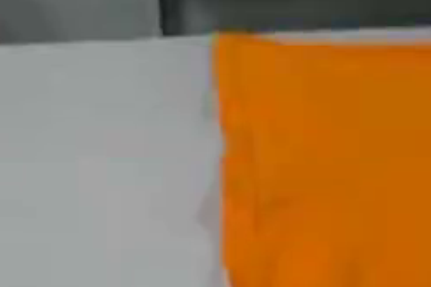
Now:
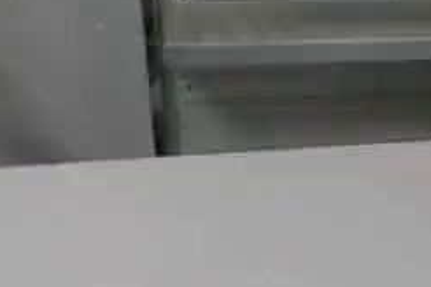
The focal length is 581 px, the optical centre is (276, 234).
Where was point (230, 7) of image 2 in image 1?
out of view
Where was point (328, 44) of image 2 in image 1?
out of view
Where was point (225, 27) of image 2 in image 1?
out of view
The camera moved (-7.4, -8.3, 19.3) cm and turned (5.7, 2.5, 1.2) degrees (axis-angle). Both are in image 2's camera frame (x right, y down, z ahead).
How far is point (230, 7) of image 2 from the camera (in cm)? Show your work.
In image 1: out of view, so can't triangulate
Estimated depth ≈ 122.3 cm
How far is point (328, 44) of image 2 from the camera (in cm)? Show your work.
In image 1: out of view, so can't triangulate
Estimated depth ≈ 102.2 cm
